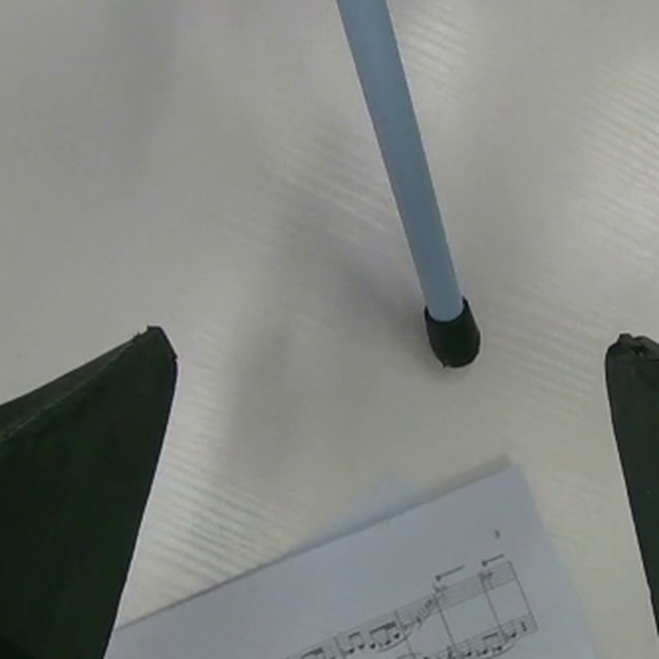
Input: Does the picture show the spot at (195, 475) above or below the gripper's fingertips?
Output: below
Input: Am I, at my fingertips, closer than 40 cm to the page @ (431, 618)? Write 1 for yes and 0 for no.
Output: 1
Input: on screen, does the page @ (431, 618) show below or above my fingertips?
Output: below
